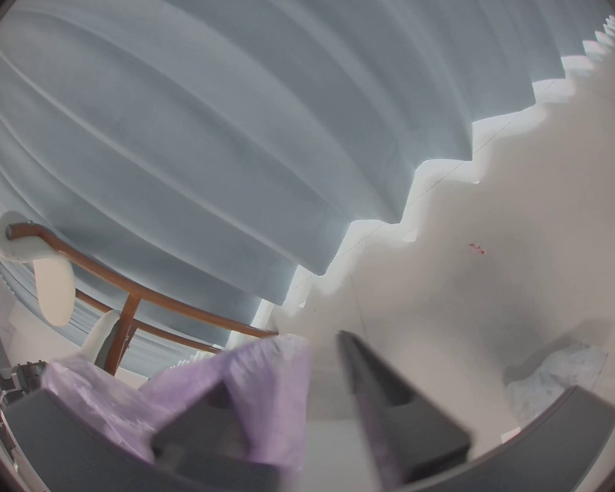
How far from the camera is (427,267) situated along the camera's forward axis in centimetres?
30.8

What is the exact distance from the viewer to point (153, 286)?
0.467 meters

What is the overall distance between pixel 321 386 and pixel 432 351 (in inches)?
9.09

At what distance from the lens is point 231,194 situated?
323 mm

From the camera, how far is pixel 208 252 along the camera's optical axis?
43.0 cm

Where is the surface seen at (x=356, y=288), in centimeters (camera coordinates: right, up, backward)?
(10.8, -9.4, -41.1)

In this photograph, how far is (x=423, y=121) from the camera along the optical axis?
0.294m

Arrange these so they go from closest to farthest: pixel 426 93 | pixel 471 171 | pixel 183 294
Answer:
pixel 426 93 → pixel 471 171 → pixel 183 294

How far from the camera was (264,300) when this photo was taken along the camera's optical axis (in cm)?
68.2

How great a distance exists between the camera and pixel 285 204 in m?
0.382

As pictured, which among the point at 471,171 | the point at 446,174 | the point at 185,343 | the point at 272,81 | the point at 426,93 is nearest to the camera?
the point at 272,81

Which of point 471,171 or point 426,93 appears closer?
point 426,93

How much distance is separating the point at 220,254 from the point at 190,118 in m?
0.303

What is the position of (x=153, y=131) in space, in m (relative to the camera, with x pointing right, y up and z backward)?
(-0.255, 0.187, -0.233)

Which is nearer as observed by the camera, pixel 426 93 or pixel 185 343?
pixel 426 93

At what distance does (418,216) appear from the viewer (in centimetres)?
37.3

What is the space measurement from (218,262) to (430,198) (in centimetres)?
51.4

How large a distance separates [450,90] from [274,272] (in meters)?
0.565

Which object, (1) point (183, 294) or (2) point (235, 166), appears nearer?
(2) point (235, 166)

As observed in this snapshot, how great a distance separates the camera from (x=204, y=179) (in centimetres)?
29.4

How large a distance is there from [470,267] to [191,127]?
516 mm

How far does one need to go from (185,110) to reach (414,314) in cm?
52.3

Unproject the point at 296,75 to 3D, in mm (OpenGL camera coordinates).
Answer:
(-16, 238, -212)
